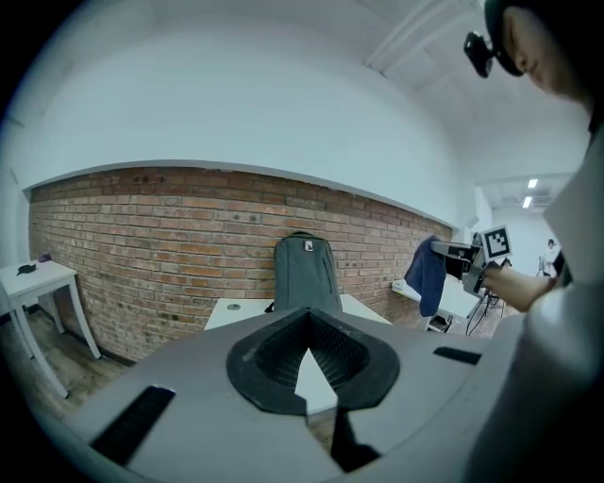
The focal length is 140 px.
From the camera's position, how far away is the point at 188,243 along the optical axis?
24.03 inches

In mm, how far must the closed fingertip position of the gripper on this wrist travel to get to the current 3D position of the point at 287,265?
494

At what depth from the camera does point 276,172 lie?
62.5cm

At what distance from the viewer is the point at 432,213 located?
100.6 centimetres

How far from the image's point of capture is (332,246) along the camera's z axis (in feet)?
2.825

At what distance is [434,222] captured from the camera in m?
1.258

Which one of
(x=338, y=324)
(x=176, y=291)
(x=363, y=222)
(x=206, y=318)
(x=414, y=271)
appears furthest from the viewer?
(x=363, y=222)

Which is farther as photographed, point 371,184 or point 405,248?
point 405,248

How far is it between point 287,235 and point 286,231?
21 mm

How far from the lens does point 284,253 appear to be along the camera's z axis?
638 millimetres

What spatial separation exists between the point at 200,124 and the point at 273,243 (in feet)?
2.266

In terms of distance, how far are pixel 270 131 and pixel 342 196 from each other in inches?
21.68

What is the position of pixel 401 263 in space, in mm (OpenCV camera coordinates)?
(852, 207, 1084)

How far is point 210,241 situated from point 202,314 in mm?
427

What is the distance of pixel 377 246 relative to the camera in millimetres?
978

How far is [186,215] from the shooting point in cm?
59.9

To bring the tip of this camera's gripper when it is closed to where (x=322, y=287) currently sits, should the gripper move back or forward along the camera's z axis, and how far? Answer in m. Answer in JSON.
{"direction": "forward", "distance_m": 0.454}

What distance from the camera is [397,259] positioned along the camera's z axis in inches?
41.90

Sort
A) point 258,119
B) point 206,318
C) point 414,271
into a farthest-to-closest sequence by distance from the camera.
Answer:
point 206,318
point 258,119
point 414,271

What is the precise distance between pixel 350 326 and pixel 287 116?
32.63 inches

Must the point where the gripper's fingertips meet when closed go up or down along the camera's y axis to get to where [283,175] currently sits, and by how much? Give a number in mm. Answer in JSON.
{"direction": "up", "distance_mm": 374}

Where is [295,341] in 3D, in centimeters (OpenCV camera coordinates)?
(-0.5, 7.2, 8.7)

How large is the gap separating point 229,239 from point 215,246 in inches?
3.31

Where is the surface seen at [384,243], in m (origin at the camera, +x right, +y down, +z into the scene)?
(0.620, 0.030, 1.001)

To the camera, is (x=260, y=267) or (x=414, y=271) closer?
(x=414, y=271)

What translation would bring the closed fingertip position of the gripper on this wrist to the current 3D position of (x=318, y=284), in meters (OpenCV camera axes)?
(0.053, 0.130, 0.455)

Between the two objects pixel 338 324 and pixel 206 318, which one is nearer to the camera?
pixel 338 324
